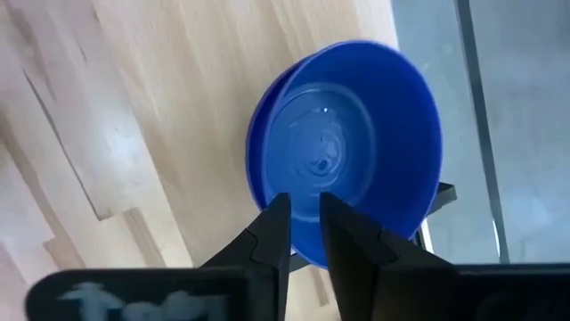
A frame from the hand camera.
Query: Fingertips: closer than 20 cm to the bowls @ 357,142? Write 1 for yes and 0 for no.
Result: 1
